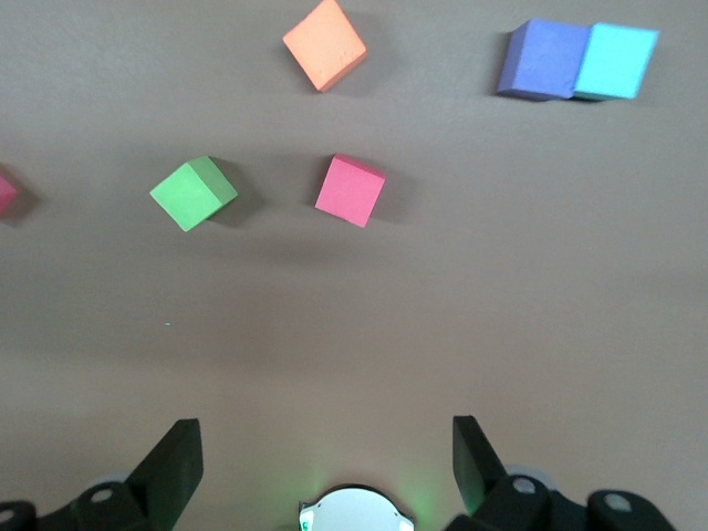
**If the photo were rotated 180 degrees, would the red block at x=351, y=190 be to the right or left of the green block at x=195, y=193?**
Left

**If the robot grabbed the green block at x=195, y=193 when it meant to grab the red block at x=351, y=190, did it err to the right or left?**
Left

